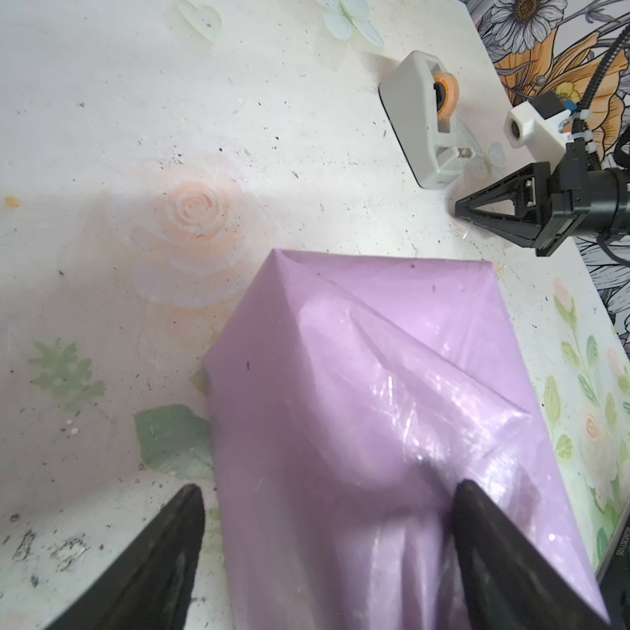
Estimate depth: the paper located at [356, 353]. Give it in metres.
0.102

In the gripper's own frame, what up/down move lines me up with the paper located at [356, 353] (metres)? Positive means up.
0.030

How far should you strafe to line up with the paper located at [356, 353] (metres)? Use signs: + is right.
0.009

